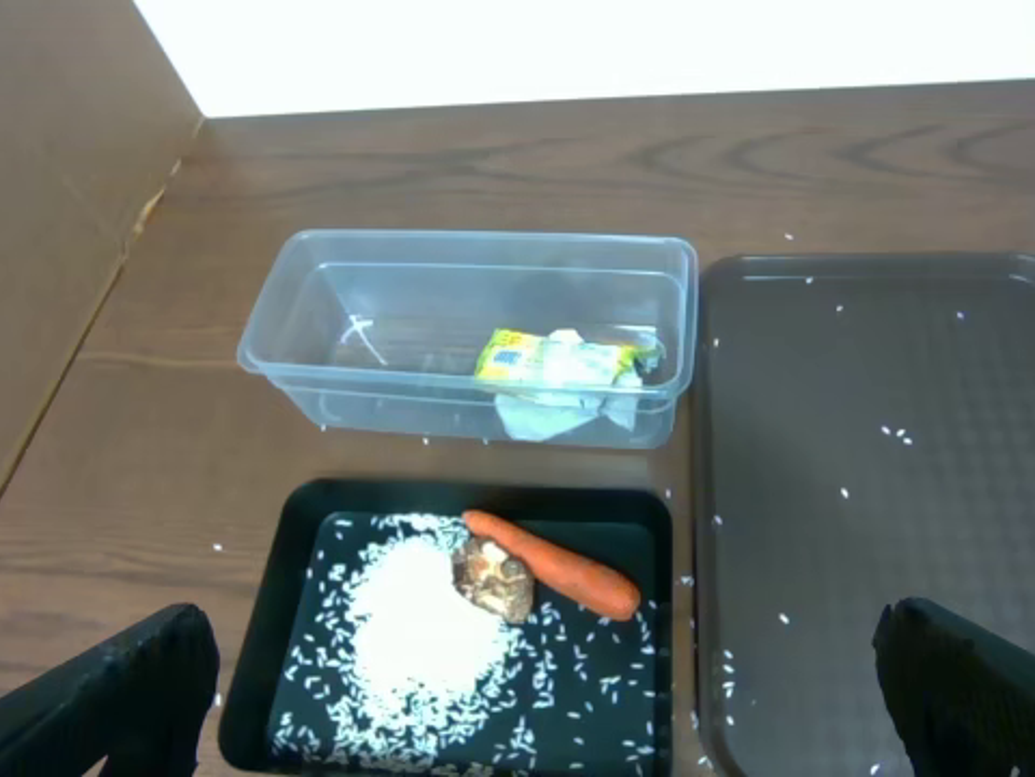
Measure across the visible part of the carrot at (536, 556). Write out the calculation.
Physical size ≈ 13.1 cm
Endpoints: (465, 521), (637, 607)
Apparent size = √((637 - 465)² + (607 - 521)²) = 192 px
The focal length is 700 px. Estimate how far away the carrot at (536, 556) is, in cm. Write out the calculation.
Distance = focal length · physical size / apparent size = 700 · 13.1 / 192 = 47.8 cm
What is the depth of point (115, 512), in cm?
55.3
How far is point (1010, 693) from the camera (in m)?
0.070
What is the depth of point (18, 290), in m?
0.596
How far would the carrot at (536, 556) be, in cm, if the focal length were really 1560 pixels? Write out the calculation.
Distance = focal length · physical size / apparent size = 1560 · 13.1 / 192 = 106.4 cm
